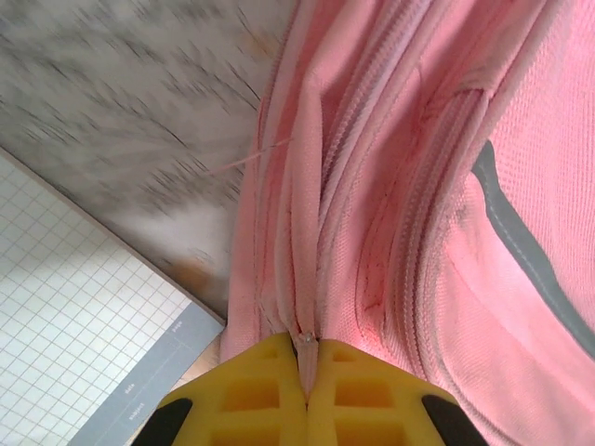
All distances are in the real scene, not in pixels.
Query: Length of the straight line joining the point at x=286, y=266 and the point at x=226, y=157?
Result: 6.9 centimeters
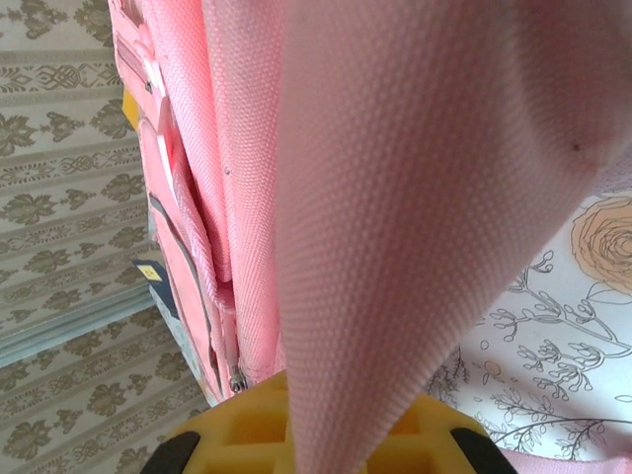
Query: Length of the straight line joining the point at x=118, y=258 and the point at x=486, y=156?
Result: 83.7 centimeters
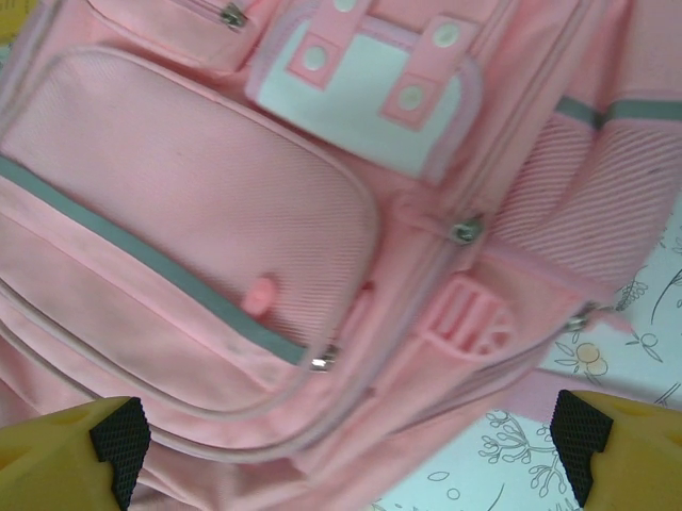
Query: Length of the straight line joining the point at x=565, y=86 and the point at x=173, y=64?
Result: 20.7 centimeters
